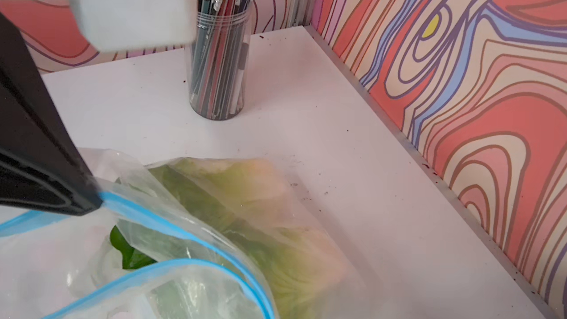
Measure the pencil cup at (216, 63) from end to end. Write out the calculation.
Physical span ≈ 14.0 cm
Endpoints: (214, 119), (218, 16)
Span in pixels = sqrt((218 - 214)^2 + (119 - 16)^2) = 103 px
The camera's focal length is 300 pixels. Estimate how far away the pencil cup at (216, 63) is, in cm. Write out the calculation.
Distance from the camera = focal length * physical span / span in pixels = 300 * 14.0 / 103 = 40.8 cm
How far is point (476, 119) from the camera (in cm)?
41.0
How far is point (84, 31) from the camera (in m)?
0.08
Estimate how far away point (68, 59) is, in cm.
50.0
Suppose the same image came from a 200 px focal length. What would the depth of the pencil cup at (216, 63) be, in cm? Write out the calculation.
Distance from the camera = focal length * physical span / span in pixels = 200 * 14.0 / 103 = 27.2 cm
